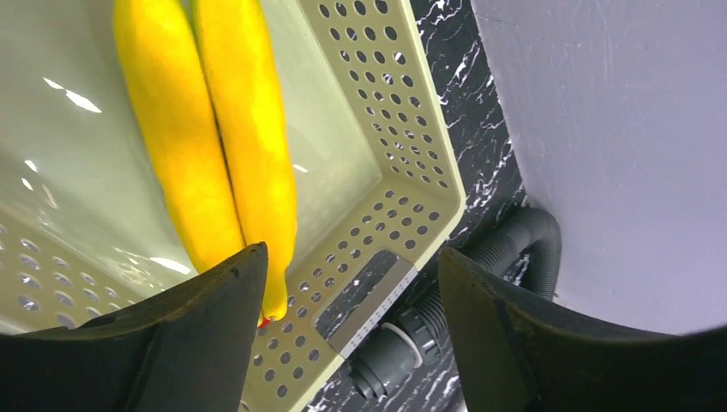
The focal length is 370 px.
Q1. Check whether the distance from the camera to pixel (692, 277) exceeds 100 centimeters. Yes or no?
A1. no

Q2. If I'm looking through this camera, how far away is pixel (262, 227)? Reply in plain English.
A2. The camera is 20.8 centimeters from pixel (262, 227).

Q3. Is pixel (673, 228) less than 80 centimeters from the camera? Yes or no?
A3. yes

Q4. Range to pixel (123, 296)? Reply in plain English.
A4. About 20.3 centimeters.

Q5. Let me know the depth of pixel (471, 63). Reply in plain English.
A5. 36.0 centimeters, roughly.

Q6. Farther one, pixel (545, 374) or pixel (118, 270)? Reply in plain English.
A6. That's pixel (118, 270).

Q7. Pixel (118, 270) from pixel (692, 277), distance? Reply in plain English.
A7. Straight line: 62.0 centimeters.

